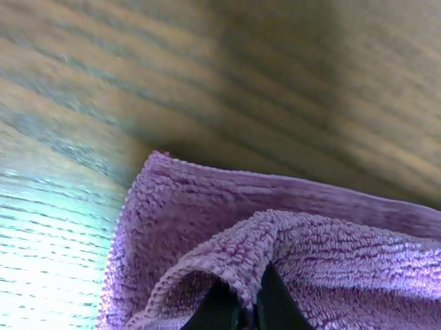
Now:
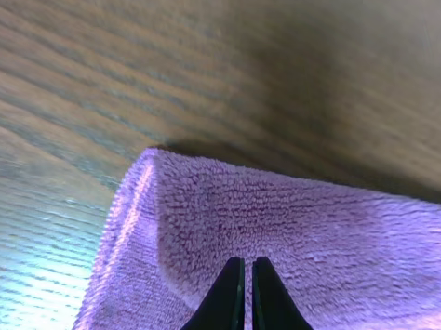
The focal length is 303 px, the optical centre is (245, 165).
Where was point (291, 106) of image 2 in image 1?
[298, 44]
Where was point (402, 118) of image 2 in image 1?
[427, 62]
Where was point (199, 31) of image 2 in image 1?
out of view
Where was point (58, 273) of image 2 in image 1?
[4, 268]
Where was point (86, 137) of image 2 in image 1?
[23, 85]
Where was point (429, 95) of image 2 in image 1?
out of view
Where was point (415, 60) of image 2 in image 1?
out of view
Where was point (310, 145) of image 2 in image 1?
[320, 95]
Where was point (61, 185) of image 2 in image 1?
out of view
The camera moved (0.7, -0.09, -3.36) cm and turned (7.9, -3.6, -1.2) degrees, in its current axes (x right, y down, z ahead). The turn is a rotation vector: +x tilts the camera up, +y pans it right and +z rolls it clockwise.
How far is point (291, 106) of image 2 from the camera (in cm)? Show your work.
Match in image 1: (298, 44)
Lens distortion: small
Without the rotation = (298, 44) rotated by (-7.9, 3.6, 1.2) degrees = (317, 90)
Parallax in x = 317 - 291 = 26 px
Pixels from centre = 317 - 245 = 72 px
Depth = (focal length × move right - pixels from centre × move ahead) / parallax = (303 × 0.7 - 72 × (-3.36)) / 26 = (212.1 - (-241.92)) / 26 = 454.02 / 26 = 17.5 cm
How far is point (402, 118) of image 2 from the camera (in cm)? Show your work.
Match in image 1: (427, 62)
Lens distortion: small
Without the rotation = (427, 62) rotated by (-7.9, 3.6, 1.2) degrees = (448, 108)
Parallax in x = 448 - 402 = 46 px
Pixels from centre = 448 - 245 = 203 px
Depth = (focal length × move right - pixels from centre × move ahead) / parallax = (303 × 0.7 - 203 × (-3.36)) / 46 = (212.1 - (-682.08)) / 46 = 894.18 / 46 = 19.4 cm
